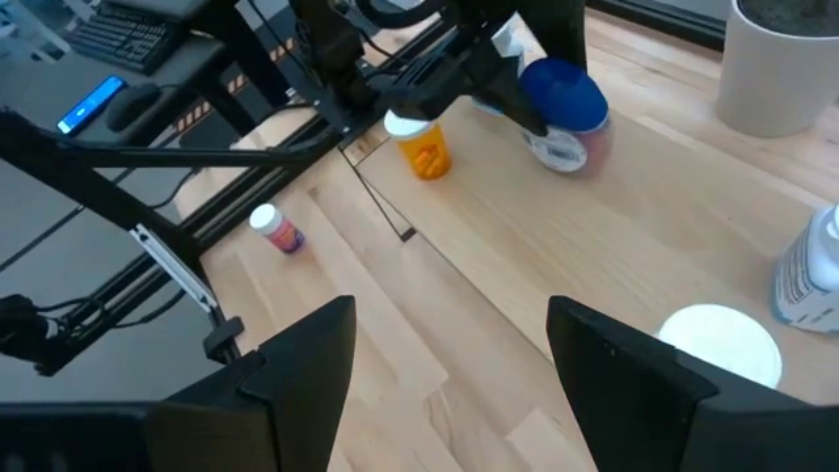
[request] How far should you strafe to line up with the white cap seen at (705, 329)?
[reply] Right by 4.5 inches
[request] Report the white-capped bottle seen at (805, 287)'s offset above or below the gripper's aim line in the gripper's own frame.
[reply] Down by 1.8 inches
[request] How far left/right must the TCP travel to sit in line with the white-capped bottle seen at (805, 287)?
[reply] Right by 7.7 inches
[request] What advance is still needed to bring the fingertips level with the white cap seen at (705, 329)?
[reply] 2.4 inches
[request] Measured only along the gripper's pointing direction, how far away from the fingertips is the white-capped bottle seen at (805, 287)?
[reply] 4.1 inches
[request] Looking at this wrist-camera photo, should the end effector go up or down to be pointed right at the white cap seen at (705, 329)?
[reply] Down
